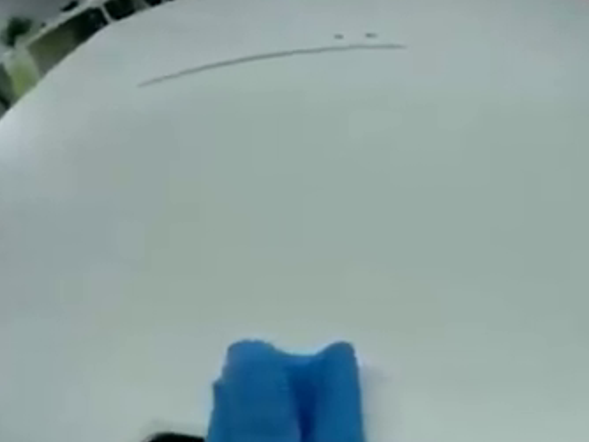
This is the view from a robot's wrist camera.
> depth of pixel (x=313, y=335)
6.1 inches
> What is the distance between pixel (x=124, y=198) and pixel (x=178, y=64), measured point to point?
10.5 inches
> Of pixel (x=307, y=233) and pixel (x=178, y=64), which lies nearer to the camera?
Pixel (x=307, y=233)
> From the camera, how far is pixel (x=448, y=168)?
8.4 inches
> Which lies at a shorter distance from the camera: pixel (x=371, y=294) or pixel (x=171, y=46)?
Pixel (x=371, y=294)
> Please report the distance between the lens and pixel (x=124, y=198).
10.1 inches
